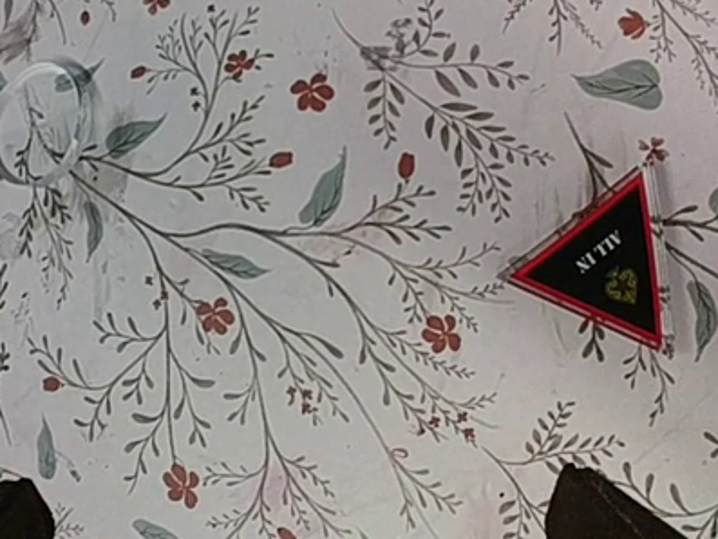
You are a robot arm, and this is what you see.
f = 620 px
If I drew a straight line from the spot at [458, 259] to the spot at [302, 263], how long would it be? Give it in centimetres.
6 cm
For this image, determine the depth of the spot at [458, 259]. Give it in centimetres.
22 cm
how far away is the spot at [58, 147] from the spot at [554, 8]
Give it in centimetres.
22 cm
